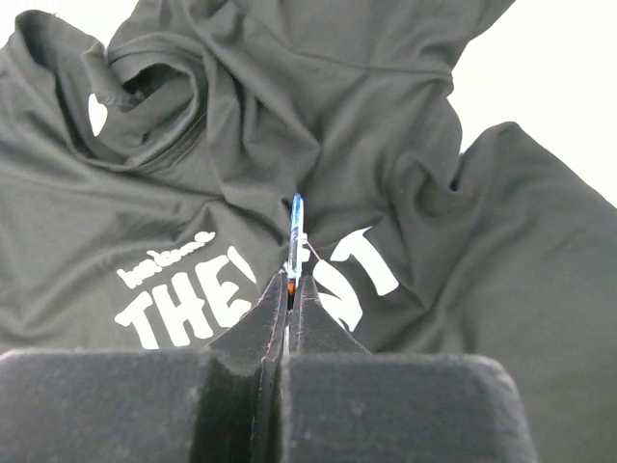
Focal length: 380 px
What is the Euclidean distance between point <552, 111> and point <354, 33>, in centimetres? About 10.4 cm.
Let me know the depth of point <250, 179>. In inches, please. About 7.5 in.
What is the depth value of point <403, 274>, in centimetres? About 19.7 cm.
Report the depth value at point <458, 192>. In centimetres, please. About 17.5 cm.
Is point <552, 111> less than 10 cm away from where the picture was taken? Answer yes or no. No.
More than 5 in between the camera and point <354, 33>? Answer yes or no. Yes.
